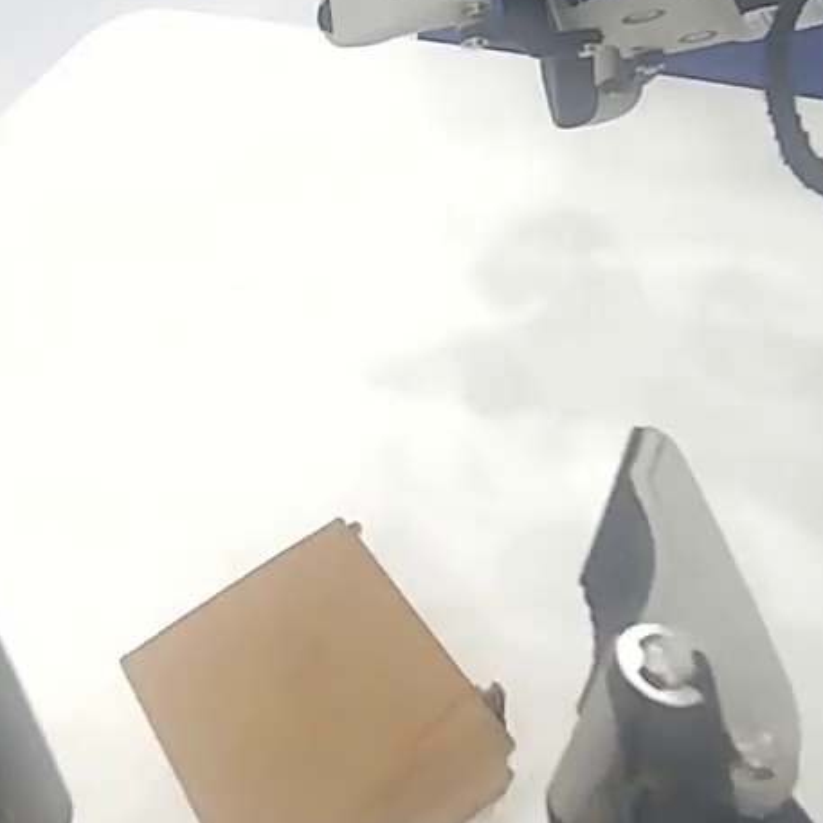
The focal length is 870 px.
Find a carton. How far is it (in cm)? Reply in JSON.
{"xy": [316, 726], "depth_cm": 22.3}
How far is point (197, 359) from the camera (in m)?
0.433
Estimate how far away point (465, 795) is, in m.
0.232
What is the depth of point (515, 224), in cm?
44.3
